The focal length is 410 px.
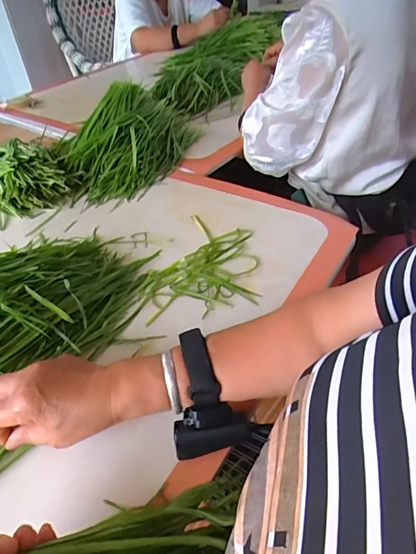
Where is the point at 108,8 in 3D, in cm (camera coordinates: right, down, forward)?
(-51.8, -140.0, 212.0)

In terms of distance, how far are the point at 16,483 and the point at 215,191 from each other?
0.528 m

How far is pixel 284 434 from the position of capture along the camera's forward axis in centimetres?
26.2

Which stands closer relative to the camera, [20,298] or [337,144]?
[20,298]

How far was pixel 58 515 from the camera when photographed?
344 mm

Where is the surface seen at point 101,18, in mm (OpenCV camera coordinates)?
(-564, -1370, 2153)

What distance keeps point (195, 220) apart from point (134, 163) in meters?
0.201

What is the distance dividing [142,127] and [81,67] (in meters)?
1.428

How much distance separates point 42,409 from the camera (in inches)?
13.51

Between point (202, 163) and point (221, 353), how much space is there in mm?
562

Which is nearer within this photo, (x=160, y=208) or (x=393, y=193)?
(x=160, y=208)

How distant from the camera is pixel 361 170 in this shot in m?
0.823

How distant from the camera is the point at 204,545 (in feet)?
1.028

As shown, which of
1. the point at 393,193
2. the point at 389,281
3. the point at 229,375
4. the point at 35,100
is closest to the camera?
the point at 389,281

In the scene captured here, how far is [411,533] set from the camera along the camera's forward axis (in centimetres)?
17.1

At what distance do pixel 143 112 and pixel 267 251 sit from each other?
0.477 metres

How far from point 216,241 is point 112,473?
357 millimetres

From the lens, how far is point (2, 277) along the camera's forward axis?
0.468 m

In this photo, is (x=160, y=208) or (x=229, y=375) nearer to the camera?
(x=229, y=375)

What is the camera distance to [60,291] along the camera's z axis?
47.5 cm

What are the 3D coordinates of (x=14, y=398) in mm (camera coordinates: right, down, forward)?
(-165, 104, 344)

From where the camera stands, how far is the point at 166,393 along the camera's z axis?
35.9cm

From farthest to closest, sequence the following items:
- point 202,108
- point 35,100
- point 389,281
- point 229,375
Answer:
point 35,100
point 202,108
point 229,375
point 389,281
